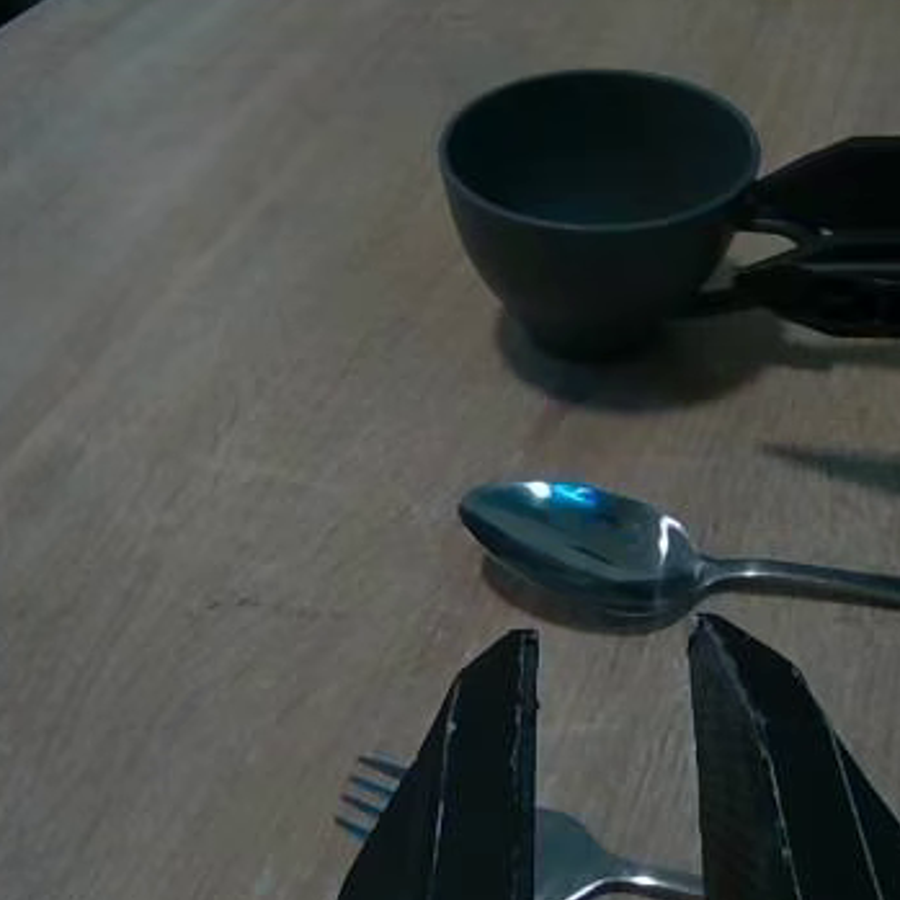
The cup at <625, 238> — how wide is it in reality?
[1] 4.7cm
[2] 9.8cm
[2]
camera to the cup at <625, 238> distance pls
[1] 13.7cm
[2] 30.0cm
[2]
